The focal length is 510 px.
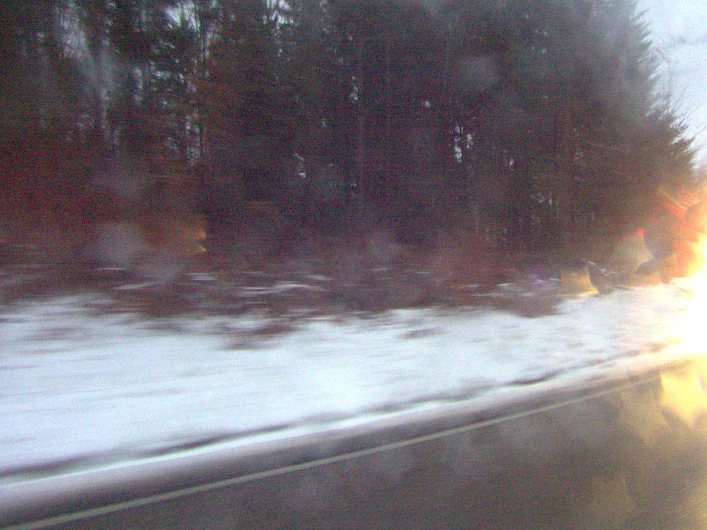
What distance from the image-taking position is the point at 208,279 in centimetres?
1187

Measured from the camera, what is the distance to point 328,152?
3749 cm

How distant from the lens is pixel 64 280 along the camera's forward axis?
1284 cm

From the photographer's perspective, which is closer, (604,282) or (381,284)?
(381,284)

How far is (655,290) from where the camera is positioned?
1570 cm

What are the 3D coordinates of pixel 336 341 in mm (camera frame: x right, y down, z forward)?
(-268, 1227, 8541)

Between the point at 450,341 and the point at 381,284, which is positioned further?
the point at 381,284

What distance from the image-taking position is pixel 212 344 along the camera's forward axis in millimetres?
8545

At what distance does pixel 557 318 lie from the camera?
34.2ft

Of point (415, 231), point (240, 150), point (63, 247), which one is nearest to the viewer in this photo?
point (63, 247)

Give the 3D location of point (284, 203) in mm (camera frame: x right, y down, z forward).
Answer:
(-3095, -2698, 23431)

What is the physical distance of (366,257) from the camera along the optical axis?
42.5 feet

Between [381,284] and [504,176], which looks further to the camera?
[504,176]

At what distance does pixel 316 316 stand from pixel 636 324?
23.6ft

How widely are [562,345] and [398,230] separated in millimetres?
24585

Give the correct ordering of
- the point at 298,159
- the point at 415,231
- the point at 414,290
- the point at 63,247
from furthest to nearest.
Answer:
1. the point at 415,231
2. the point at 298,159
3. the point at 63,247
4. the point at 414,290

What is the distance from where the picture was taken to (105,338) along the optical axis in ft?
26.3

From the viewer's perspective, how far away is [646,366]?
7.64 meters

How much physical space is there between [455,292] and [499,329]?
1.73m

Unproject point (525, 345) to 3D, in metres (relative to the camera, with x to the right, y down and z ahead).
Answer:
(3.00, 1.35, 8.61)

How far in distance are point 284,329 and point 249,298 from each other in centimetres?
250

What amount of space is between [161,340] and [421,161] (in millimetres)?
21939

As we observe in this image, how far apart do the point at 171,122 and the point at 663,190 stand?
79.8 feet
